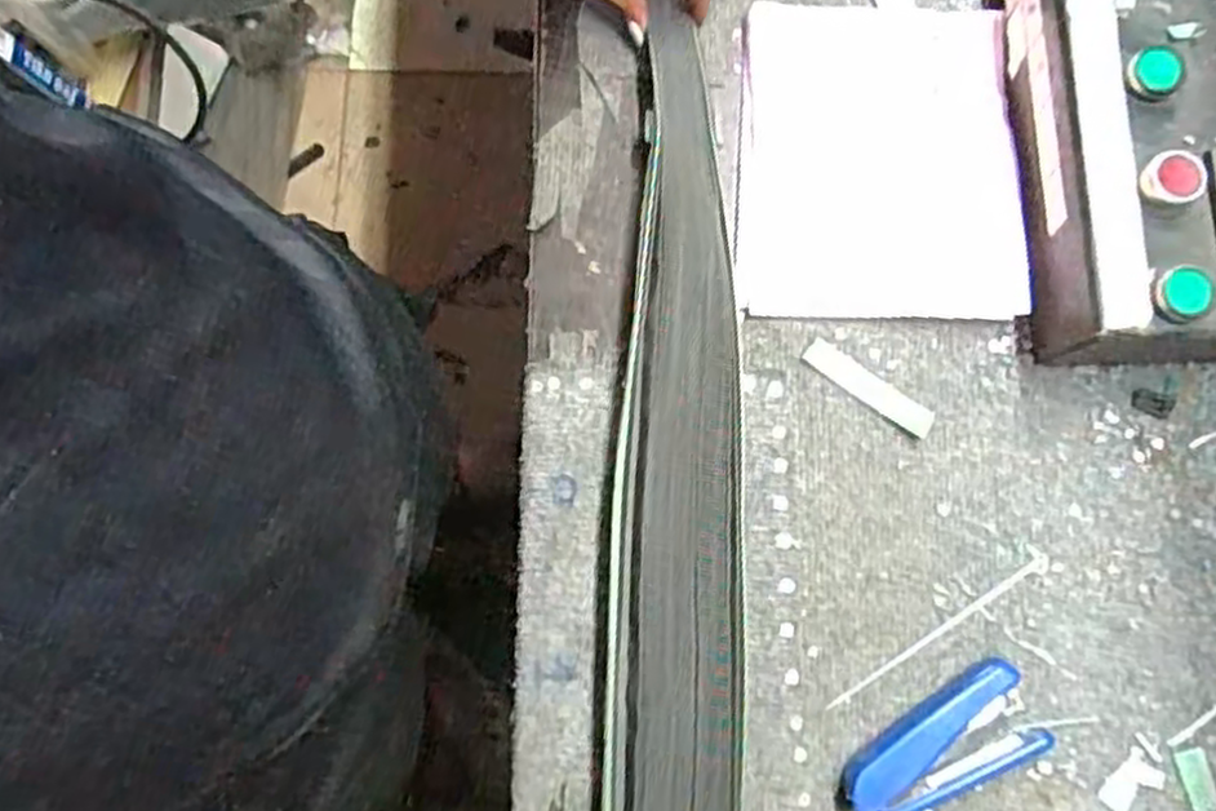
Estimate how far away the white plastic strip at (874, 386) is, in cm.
56.7
